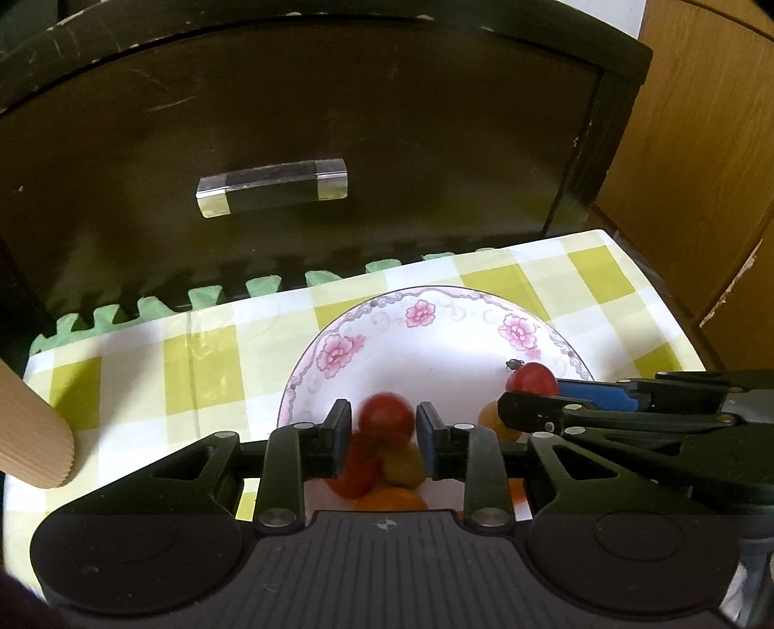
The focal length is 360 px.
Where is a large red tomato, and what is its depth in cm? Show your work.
Position in the image: (385, 420)
Edge pixels: (386, 393), (386, 445)
Span in pixels = 445 - 393 = 52 px
Physical span ≈ 2.2 cm
Depth = focal length × physical span / span in pixels = 360 × 2.2 / 52 = 15.2 cm
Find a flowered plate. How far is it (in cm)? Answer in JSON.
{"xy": [439, 346], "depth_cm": 23.0}
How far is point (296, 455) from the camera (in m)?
0.086
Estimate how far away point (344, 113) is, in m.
0.183
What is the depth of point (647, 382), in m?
0.139
